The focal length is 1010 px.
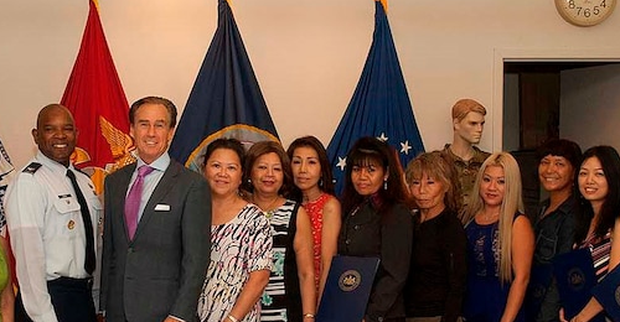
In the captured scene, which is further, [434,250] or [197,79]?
[197,79]

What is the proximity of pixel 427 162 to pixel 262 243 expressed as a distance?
2.91ft

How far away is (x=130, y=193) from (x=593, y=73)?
13.0 feet

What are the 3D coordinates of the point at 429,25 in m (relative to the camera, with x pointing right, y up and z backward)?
(0.68, 0.78, -6.10)

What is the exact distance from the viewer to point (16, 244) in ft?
12.2

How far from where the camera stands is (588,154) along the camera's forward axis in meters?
4.25

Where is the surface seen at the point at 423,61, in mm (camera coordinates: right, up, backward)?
(648, 577, -6091)

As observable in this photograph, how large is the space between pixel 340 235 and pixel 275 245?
0.37 metres

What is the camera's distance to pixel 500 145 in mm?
6248

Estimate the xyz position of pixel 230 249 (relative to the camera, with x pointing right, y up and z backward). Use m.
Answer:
(-0.31, -0.35, -3.95)

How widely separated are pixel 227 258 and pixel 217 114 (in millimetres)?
1560

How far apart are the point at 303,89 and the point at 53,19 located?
150cm

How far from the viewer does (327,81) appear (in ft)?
19.7

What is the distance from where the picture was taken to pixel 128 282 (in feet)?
12.3

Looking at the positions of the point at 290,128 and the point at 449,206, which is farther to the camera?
the point at 290,128

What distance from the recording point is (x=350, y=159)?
4418 millimetres

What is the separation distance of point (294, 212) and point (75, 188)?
901 mm

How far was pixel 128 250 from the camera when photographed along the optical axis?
12.4 feet

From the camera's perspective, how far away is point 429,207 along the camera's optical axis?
4.39m

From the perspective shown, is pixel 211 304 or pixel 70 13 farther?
pixel 70 13

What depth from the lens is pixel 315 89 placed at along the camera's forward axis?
236 inches
